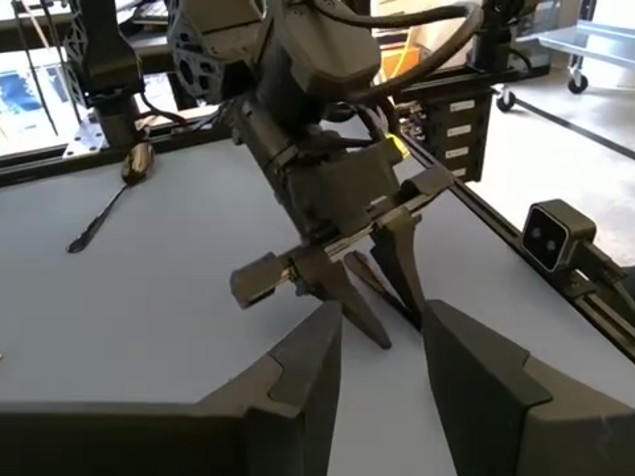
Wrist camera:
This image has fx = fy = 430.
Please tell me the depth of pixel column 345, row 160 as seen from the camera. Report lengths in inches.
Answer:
9.9 in
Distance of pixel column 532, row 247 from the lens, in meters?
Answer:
0.343 m
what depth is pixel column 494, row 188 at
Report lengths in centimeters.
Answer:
195.1 cm
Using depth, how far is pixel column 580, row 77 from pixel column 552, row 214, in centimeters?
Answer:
308.8 cm
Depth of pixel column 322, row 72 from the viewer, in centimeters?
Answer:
21.7 cm
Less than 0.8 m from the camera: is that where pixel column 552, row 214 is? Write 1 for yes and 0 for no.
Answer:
1
